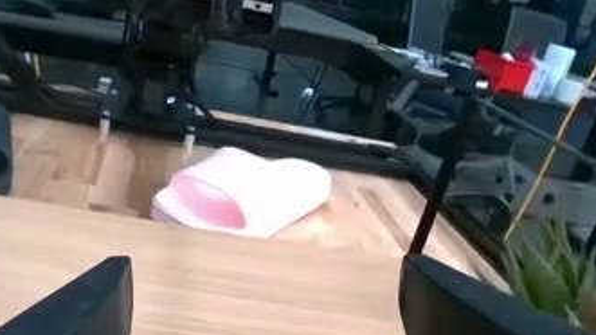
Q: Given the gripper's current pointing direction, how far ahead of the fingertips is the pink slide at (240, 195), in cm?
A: 38.2 centimeters
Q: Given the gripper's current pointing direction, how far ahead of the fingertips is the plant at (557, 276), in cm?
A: 21.9 centimeters
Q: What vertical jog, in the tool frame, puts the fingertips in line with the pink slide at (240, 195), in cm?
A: 13.8 centimeters down
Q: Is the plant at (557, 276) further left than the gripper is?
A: Nope
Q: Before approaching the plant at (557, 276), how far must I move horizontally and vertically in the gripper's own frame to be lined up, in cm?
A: 19.7 centimeters right and 12.6 centimeters down
